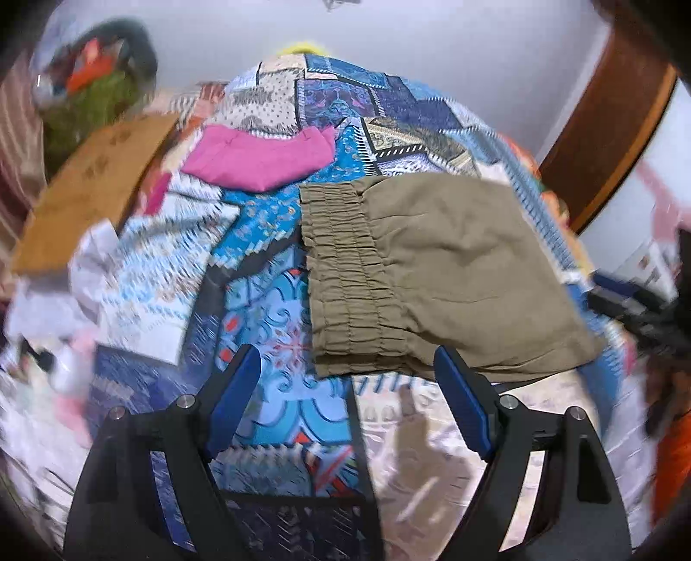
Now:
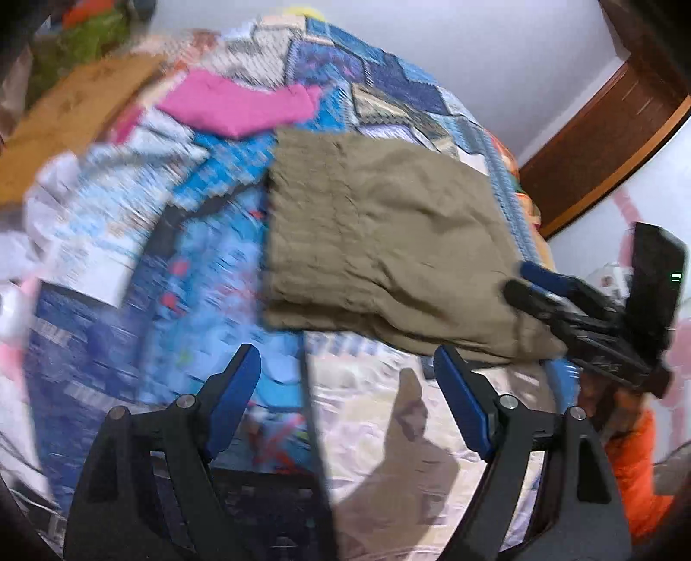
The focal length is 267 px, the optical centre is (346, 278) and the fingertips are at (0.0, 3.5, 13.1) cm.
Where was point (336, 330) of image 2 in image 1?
[378, 372]
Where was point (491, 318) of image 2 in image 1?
[520, 339]
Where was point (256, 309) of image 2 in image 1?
[305, 360]
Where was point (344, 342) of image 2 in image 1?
[386, 381]
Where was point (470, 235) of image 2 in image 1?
[495, 260]
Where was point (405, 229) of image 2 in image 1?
[430, 270]
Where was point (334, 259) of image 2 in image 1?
[366, 312]
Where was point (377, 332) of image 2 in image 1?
[414, 370]
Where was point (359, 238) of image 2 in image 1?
[387, 288]
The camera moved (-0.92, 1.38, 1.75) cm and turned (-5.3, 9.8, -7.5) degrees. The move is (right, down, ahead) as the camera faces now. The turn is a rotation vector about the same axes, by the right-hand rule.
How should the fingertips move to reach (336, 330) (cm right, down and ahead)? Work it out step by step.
Match in image 1: (378, 372)
Lens distortion: too large to triangulate
Depth ≈ 13.6 cm
Right of the camera = (x − centre x) × depth / focal length = (336 − 346) × 13.6 / 267 = -0.5 cm
Down from the camera = (y − centre y) × depth / focal length = (330 − 278) × 13.6 / 267 = 2.6 cm
Offset = (right, down, depth) − fingertips = (-0.5, 2.6, 13.6) − (0.0, 3.5, 13.1) = (-0.5, -0.9, 0.5) cm
Between the fingers? maybe
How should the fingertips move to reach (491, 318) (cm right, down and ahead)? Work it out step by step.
Match in image 1: (520, 339)
Lens distortion: too large to triangulate
Depth ≈ 15.6 cm
Right of the camera ≈ 9.5 cm
Down from the camera ≈ 2.7 cm
Offset = (right, down, depth) − fingertips = (9.5, 2.7, 15.6) − (0.0, 3.5, 13.1) = (9.5, -0.8, 2.5) cm
Between the fingers? no
